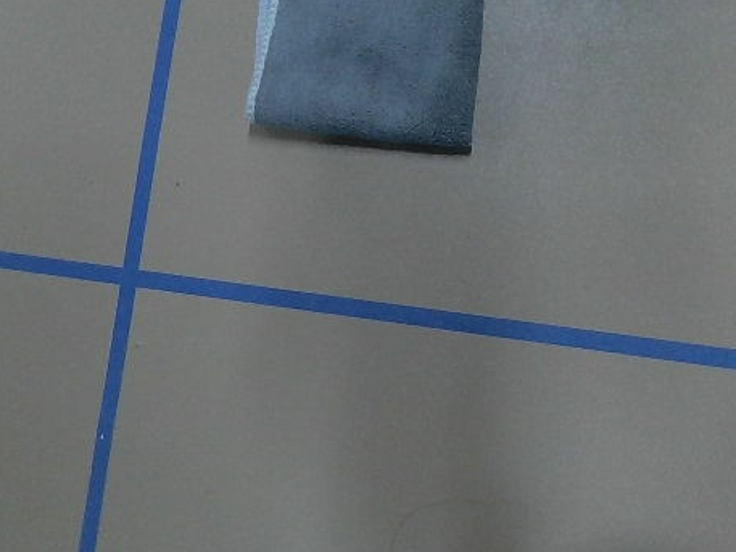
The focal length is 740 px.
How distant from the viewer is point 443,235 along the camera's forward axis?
1.321ft

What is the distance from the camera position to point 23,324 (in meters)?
0.443

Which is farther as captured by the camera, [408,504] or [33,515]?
[33,515]

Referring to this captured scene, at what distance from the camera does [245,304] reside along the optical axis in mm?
420

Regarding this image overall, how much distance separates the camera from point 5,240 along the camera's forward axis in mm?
449

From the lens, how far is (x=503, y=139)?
40.0cm

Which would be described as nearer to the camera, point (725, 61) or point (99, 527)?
point (725, 61)

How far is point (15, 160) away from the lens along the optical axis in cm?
45.1

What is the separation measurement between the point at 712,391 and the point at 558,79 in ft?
0.594

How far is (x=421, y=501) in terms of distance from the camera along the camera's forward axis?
39.5cm

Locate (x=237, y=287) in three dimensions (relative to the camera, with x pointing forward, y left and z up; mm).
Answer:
(422, 74, -6)

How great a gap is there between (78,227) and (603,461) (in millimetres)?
323

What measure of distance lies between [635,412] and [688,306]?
6.1 cm

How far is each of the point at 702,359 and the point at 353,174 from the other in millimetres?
208

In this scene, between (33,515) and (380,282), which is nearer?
(380,282)

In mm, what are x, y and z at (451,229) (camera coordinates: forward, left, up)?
(402, -45, 25)

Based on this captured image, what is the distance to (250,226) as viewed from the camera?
0.423 m

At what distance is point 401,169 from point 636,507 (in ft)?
0.709

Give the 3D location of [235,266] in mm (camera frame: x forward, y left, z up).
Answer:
(423, 75, 5)

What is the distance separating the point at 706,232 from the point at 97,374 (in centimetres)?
34.4

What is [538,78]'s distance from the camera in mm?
399
